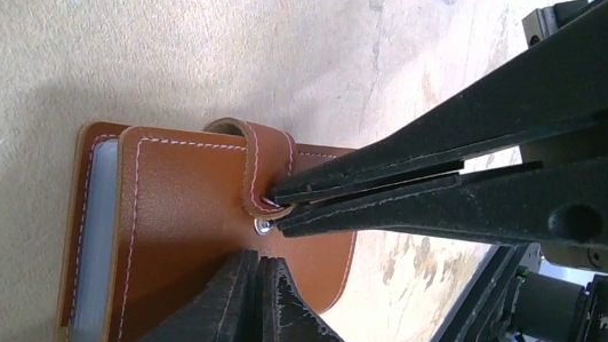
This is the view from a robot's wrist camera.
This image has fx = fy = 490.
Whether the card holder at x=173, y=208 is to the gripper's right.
no
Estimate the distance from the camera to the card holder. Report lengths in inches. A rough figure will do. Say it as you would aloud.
five inches
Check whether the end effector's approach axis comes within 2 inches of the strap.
yes
